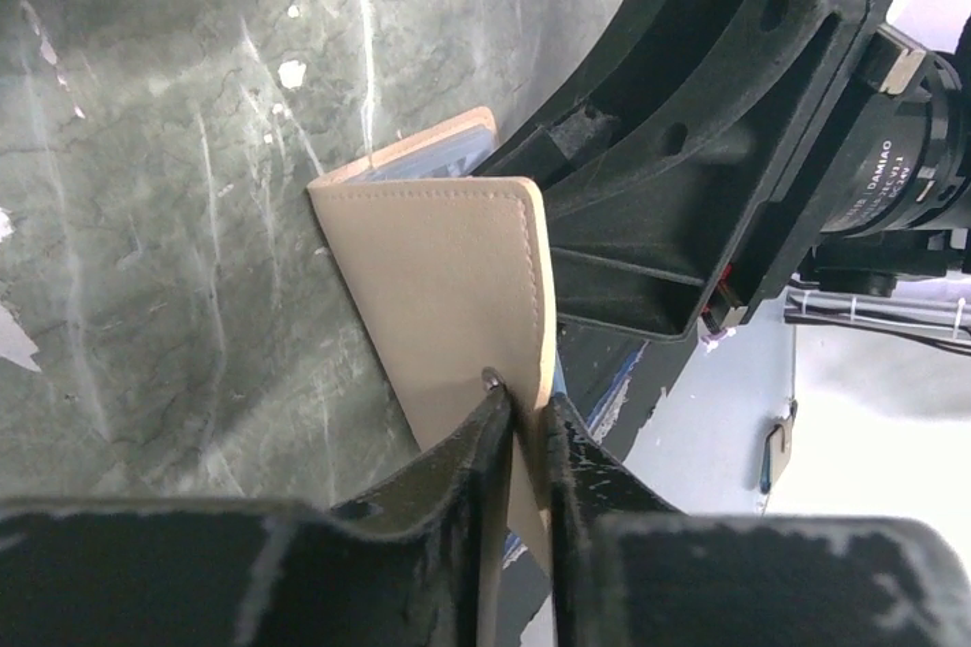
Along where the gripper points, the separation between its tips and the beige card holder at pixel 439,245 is 2 centimeters.
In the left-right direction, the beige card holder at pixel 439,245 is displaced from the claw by 2 centimeters to the left.
